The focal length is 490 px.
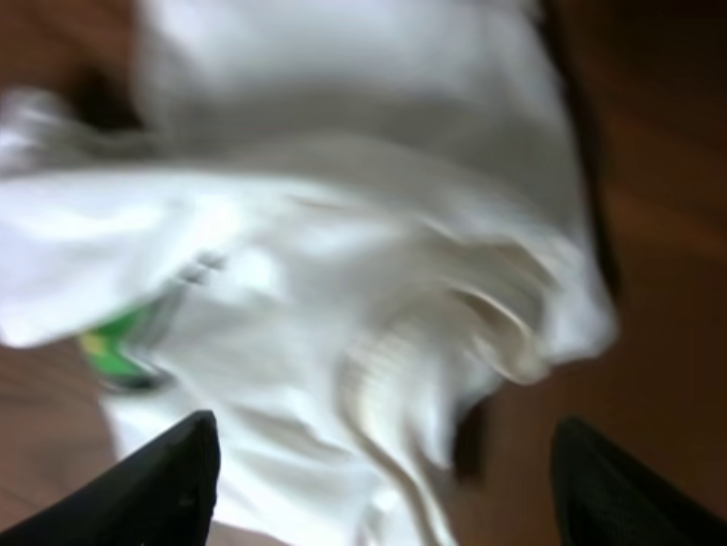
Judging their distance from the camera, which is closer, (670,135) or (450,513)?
(670,135)

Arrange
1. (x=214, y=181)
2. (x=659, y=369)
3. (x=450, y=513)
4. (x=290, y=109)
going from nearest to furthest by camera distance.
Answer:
(x=214, y=181), (x=290, y=109), (x=659, y=369), (x=450, y=513)

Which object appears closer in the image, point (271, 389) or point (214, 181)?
point (214, 181)

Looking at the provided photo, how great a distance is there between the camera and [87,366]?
261 mm

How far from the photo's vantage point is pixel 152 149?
215 mm

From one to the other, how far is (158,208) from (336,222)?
2.60 inches

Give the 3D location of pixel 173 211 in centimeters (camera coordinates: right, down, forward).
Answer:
(-7.0, -2.3, 18.5)

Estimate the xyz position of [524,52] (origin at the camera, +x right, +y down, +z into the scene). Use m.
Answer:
(0.060, -0.081, 0.177)

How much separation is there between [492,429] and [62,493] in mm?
246

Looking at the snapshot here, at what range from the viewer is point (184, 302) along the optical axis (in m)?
0.203

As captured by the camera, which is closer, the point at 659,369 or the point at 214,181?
the point at 214,181

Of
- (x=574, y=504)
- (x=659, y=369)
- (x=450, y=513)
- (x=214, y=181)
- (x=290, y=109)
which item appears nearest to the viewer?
(x=574, y=504)

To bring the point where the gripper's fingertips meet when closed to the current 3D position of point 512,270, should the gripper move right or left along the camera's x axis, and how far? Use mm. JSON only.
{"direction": "right", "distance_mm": 53}

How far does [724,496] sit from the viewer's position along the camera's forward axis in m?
0.237

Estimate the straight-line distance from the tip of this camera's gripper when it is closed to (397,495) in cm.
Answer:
12.5

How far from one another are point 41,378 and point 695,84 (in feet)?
1.111

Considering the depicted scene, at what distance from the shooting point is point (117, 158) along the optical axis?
198 millimetres

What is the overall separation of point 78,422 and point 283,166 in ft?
0.650

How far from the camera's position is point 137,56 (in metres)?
0.211

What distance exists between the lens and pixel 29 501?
0.293 m

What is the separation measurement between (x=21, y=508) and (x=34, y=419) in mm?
64

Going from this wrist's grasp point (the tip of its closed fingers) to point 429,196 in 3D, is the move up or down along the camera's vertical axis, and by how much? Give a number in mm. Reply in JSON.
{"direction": "up", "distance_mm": 62}

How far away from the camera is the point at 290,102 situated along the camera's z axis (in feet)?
0.649

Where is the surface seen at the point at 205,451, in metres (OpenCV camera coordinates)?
(-0.028, 0.032, 0.090)

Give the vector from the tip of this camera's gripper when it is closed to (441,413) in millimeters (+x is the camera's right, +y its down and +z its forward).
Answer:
(27, 21, 97)

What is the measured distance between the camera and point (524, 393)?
0.234 m

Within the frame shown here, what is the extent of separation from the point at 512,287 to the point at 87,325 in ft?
0.571
